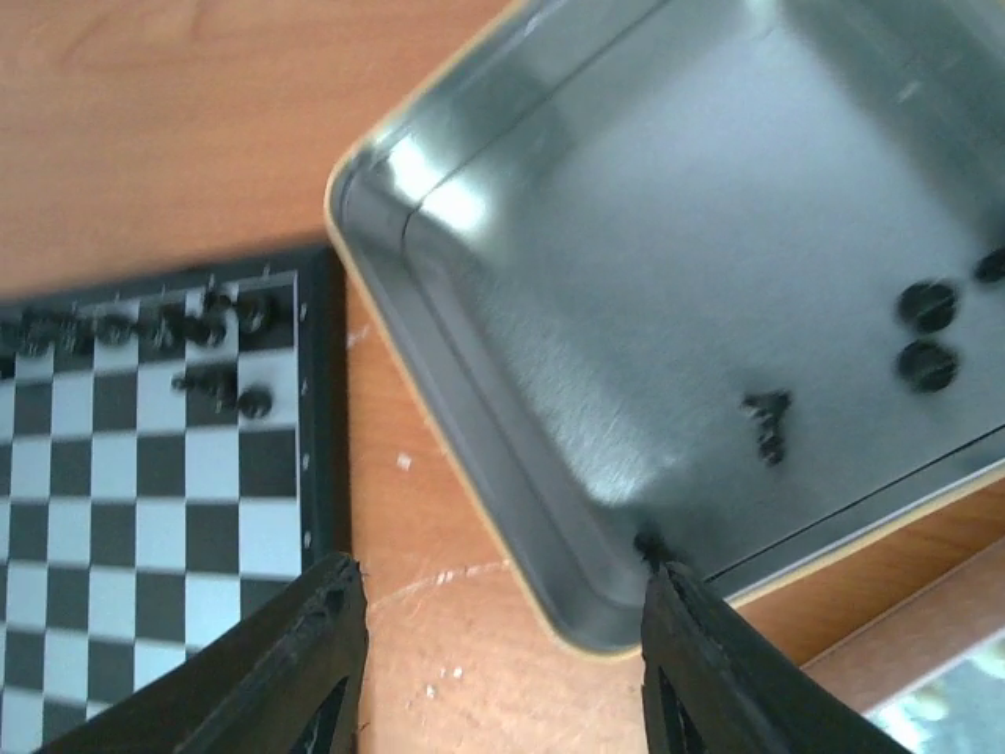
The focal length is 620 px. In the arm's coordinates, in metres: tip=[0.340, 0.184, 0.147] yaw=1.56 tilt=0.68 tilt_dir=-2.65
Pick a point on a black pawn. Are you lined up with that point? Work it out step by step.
Black pawn: at (930, 305)
Where the gripper would land, going straight down: (648, 499)
Error right in the image ~ 0.087 m
Error up in the image ~ 0.061 m
Image right, in the arm's axes = (cos(yaw), sin(yaw)) = (cos(1.56), sin(1.56)) = (0.011, 1.000)
Image up, in the arm's axes = (-sin(yaw), cos(yaw)) = (-1.000, 0.011)
Move = error right * image right + error up * image up = 0.087 * (0.011, 1.000) + 0.061 * (-1.000, 0.011) = (-0.060, 0.088) m
New position = tip + move = (0.340, 0.184) + (-0.060, 0.088) = (0.280, 0.272) m
Distance to move = sqrt((-0.060)**2 + 0.088**2) = 0.107 m
Lined up (within 0.02 m)? 0.107 >= 0.02, so no
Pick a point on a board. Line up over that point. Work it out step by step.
Board: at (159, 511)
Where the gripper would land, going straight down: (648, 499)
Error right in the image ~ -0.221 m
Error up in the image ~ -0.011 m
Image right, in the arm's axes = (cos(yaw), sin(yaw)) = (cos(1.56), sin(1.56)) = (0.011, 1.000)
Image up, in the arm's axes = (-sin(yaw), cos(yaw)) = (-1.000, 0.011)
Move = error right * image right + error up * image up = -0.221 * (0.011, 1.000) + (-0.011) * (-1.000, 0.011) = (0.009, -0.221) m
New position = tip + move = (0.340, 0.184) + (0.009, -0.221) = (0.349, -0.037) m
Distance to move = sqrt(0.009**2 + (-0.221)**2) = 0.221 m
Lined up before moving (within 0.02 m)? 0.221 >= 0.02, so no
